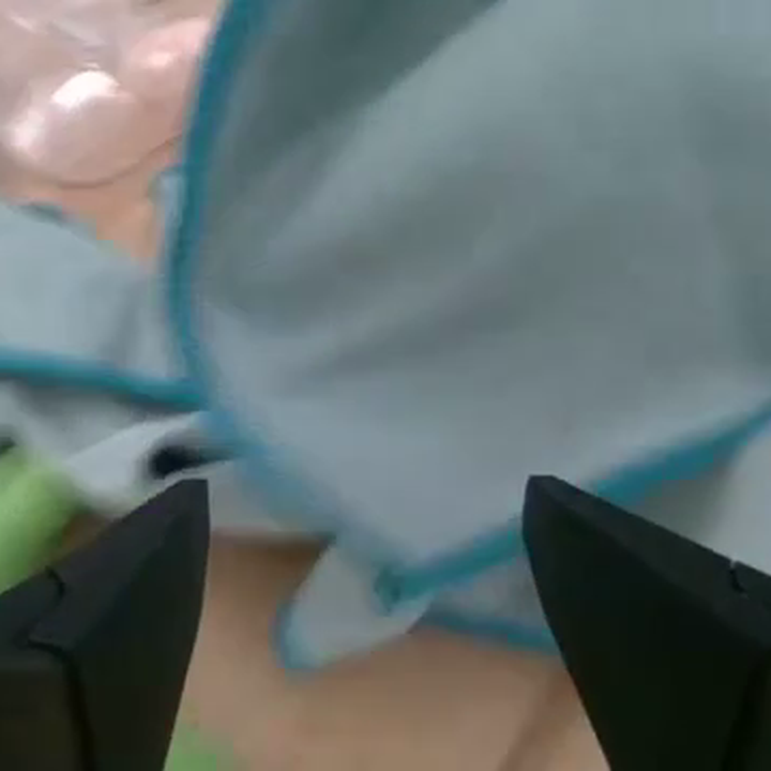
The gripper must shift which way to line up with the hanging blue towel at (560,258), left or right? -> Right.
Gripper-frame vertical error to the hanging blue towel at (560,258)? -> Up 3.3 cm.
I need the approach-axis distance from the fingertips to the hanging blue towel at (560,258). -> 4.6 cm.
